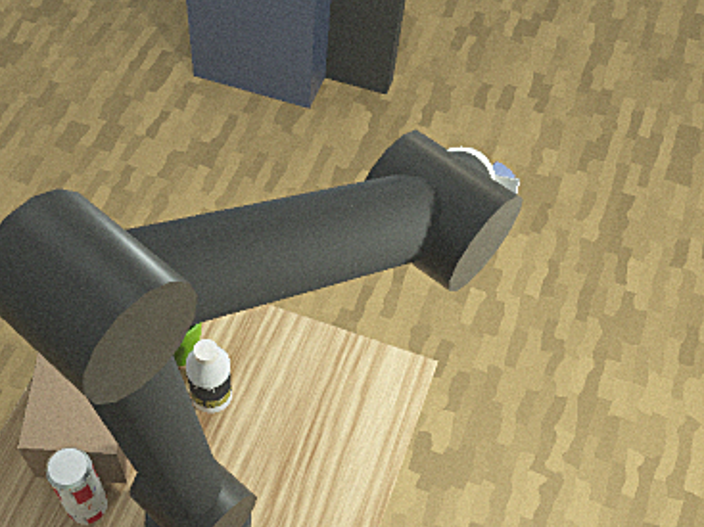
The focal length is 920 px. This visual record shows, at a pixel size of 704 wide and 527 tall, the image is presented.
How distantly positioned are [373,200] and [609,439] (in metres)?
1.354

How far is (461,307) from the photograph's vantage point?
208.4 centimetres

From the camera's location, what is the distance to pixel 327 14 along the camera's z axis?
7.388ft

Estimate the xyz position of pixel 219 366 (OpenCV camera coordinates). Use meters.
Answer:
(-0.166, 0.130, 1.136)

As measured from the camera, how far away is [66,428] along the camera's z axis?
3.519 ft

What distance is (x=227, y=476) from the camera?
101.6cm

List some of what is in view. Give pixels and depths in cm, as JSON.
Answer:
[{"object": "can", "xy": [77, 485], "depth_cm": 100.2}, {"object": "bottle", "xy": [210, 376], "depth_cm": 113.3}]

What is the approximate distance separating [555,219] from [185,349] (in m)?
1.269

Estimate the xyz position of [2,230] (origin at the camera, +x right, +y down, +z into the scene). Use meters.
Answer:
(-0.223, -0.022, 0.569)

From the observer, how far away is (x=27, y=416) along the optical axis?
1077 mm

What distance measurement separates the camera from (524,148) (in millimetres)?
2360

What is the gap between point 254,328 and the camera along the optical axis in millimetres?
1287

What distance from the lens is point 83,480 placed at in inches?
39.59
